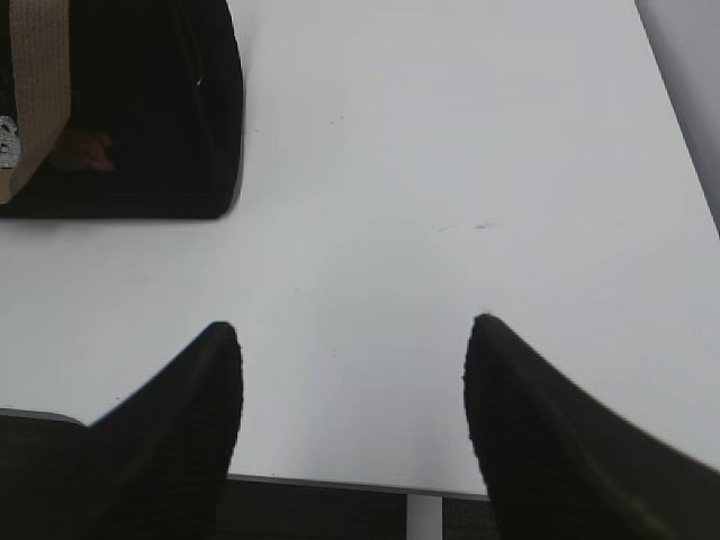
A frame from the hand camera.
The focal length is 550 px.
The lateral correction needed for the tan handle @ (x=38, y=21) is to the left.
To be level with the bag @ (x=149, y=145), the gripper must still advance 25 cm.
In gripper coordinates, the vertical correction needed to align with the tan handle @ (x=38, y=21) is 6 cm up.
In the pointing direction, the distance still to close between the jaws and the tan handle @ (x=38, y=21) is 20 cm.
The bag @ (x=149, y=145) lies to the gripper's left.
